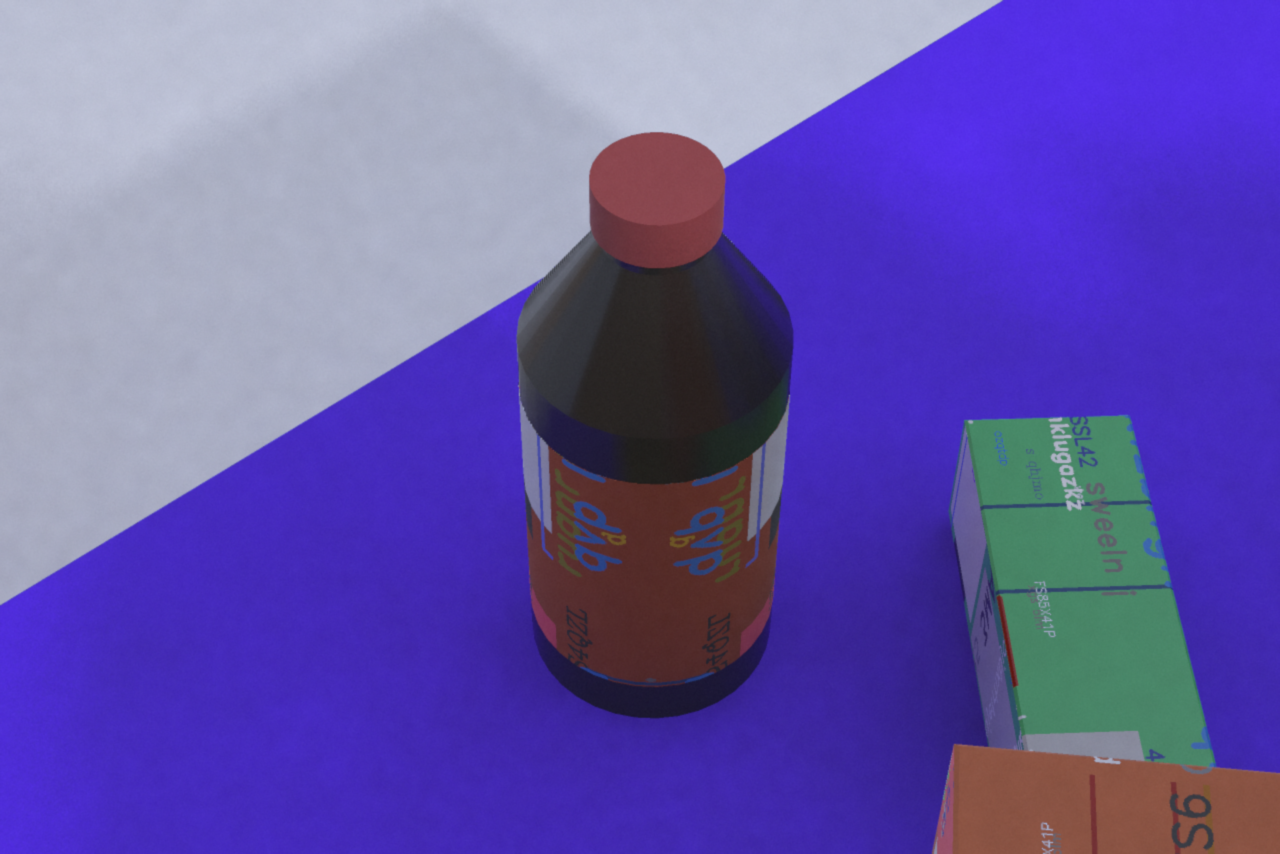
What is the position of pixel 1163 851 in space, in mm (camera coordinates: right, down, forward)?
(82, 66, 348)

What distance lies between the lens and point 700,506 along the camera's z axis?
526 millimetres

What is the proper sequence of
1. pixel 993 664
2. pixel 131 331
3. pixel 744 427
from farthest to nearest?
pixel 131 331 → pixel 993 664 → pixel 744 427

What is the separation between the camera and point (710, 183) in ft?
1.599

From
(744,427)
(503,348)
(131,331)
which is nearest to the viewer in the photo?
(744,427)

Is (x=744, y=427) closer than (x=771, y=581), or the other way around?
(x=744, y=427)

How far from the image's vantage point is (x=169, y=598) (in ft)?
2.023

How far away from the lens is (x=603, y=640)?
56.9 centimetres

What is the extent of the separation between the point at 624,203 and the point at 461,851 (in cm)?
18.1

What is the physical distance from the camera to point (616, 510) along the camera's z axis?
1.727ft

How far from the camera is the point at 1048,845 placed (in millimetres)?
349

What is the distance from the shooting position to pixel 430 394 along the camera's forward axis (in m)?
0.666

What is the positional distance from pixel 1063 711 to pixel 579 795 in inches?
4.96

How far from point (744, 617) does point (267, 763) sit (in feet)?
0.428

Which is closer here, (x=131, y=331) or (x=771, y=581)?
(x=771, y=581)

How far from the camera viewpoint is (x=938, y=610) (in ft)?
2.017

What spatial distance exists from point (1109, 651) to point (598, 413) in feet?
0.483

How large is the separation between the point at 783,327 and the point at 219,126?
4.456ft

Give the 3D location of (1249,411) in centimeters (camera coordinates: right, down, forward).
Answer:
(18.1, -0.5, 66.3)

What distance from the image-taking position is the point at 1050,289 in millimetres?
696

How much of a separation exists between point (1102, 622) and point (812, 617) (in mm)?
87

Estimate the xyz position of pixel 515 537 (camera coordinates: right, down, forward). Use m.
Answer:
(-0.035, 0.031, 0.631)
